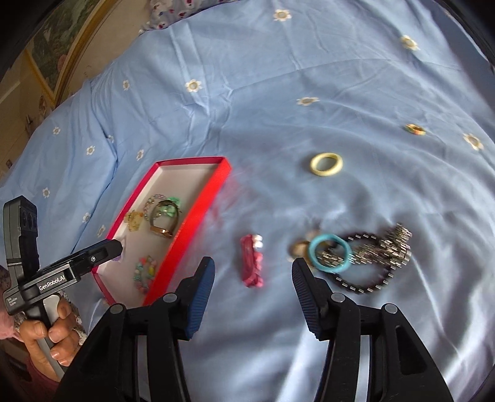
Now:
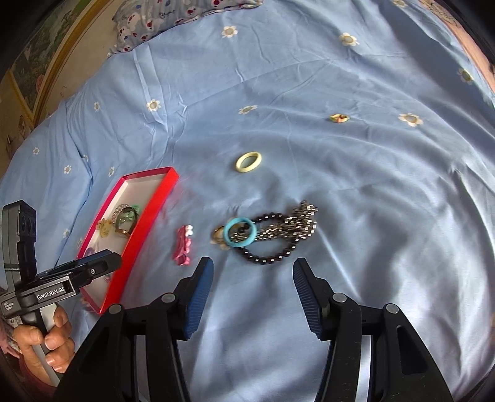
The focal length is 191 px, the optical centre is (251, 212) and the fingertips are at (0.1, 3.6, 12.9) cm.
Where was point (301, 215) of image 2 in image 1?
[396, 239]
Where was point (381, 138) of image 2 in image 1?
[457, 161]
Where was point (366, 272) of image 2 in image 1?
[450, 305]
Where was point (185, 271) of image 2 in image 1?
[256, 294]
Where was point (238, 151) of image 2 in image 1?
[310, 149]
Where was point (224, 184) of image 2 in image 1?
[298, 187]
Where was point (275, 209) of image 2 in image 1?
[367, 228]
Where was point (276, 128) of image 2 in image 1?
[350, 128]
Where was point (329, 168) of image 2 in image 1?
[416, 187]
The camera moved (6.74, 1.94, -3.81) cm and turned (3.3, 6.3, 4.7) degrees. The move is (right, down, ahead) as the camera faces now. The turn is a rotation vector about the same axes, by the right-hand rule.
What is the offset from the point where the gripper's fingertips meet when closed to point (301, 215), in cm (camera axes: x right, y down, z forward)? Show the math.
Same point in image 1: (396, 239)
Lens distortion: too large to triangulate
Depth by eye ≈ 18.1 cm
Right of the camera = (x − centre x) × depth / focal length = (301 − 251) × 18.1 / 191 = 4.7 cm
Down from the camera = (y − centre y) × depth / focal length = (215 − 212) × 18.1 / 191 = 0.3 cm
From the fingertips = (right, down, depth) − fingertips = (4.7, 0.3, 18.1) − (0.1, 3.6, 12.9) = (4.6, -3.3, 5.2) cm
Between the fingers? no
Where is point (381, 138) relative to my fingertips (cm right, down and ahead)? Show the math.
Same point in image 1: (457, 161)
Lens distortion: too large to triangulate
Depth by eye ≈ 18.9 cm
Right of the camera ≈ 16.7 cm
Down from the camera ≈ -9.5 cm
From the fingertips = (right, down, depth) − fingertips = (16.7, -9.5, 18.9) − (0.1, 3.6, 12.9) = (16.6, -13.1, 6.0) cm
Between the fingers? no
